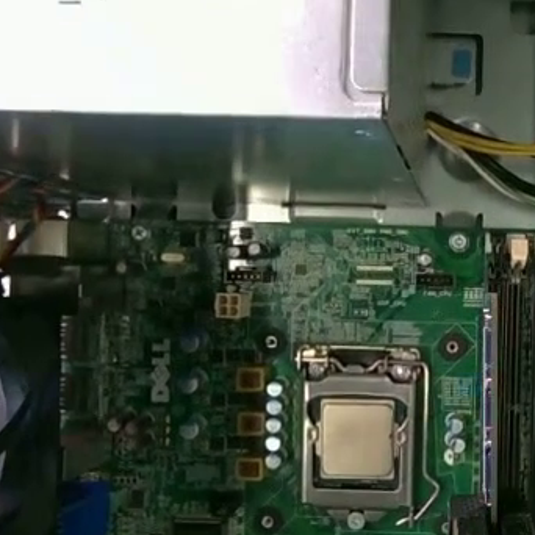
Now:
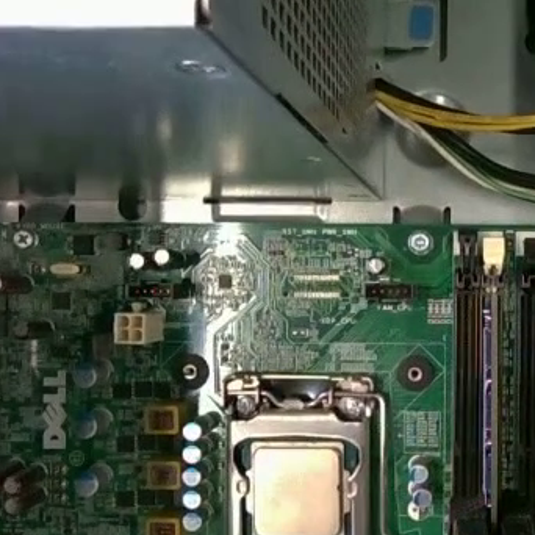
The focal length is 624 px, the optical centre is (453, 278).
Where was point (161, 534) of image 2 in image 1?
[248, 470]
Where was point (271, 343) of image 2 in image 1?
[337, 320]
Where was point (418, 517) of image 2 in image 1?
[452, 462]
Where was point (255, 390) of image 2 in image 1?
[324, 357]
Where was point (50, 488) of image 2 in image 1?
[157, 434]
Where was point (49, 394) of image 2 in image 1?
[156, 358]
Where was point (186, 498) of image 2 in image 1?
[269, 442]
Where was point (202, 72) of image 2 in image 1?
[363, 136]
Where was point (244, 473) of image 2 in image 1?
[315, 423]
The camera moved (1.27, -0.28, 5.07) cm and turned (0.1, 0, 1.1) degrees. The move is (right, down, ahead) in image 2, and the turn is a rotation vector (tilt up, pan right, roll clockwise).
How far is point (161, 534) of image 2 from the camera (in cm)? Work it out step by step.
Match in image 1: (248, 470)
Lens distortion: small
Without the rotation = (248, 470) rotated by (-0.1, 0, -1.1) degrees = (252, 475)
Shift in x = 252 - 161 = 91 px
Pixels from centre = 252 - 453 = -201 px
Depth = (focal length * move right - pixels from centre * move ahead) / shift = (624 * 1.27 - (-201) * 5.07) / 91 = (792.48 - (-1019.07)) / 91 = 1811.55 / 91 = 19.9 cm
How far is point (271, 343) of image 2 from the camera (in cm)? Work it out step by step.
Match in image 1: (337, 320)
Lens distortion: small
Without the rotation = (337, 320) rotated by (-0.1, 0, -1.1) degrees = (338, 323)
Shift in x = 338 - 271 = 67 px
Pixels from centre = 338 - 453 = -115 px
Depth = (focal length * move right - pixels from centre * move ahead) / shift = (624 * 1.27 - (-115) * 5.07) / 67 = (792.48 - (-583.05)) / 67 = 1375.53 / 67 = 20.5 cm
